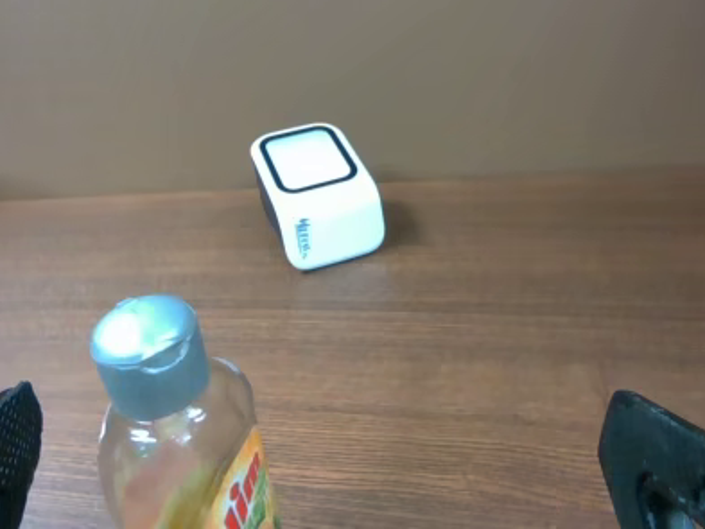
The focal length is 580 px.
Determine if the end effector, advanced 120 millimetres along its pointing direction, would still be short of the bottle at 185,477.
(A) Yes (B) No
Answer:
B
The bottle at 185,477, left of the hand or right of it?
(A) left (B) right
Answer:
A
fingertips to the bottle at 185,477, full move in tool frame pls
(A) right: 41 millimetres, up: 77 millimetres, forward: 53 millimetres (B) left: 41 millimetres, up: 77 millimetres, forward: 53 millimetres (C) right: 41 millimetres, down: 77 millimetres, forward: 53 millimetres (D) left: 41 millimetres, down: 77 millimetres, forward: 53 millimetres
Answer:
D
